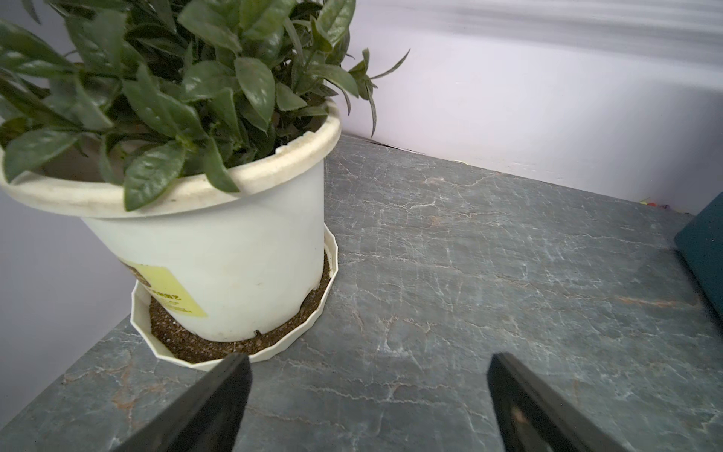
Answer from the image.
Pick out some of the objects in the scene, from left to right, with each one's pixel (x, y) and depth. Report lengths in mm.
1. white plant pot: [140, 319], 194 mm
2. green leafy plant: [159, 84], 96 mm
3. white plant pot: [226, 267], 143 mm

